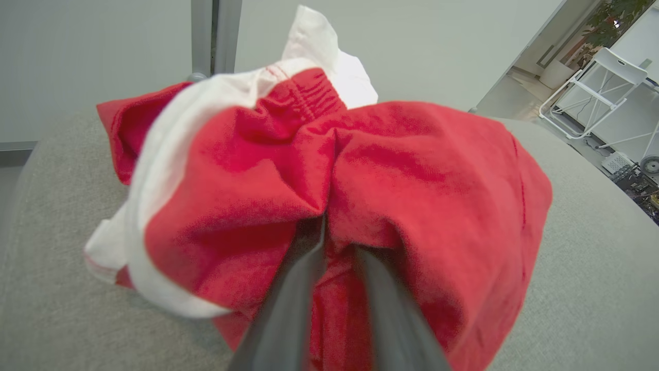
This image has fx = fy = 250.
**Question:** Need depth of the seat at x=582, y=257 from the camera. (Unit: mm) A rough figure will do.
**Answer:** 280 mm

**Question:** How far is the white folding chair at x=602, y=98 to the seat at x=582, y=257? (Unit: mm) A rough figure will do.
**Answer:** 3271 mm

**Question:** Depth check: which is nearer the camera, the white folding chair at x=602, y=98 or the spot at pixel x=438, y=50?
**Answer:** the spot at pixel x=438, y=50

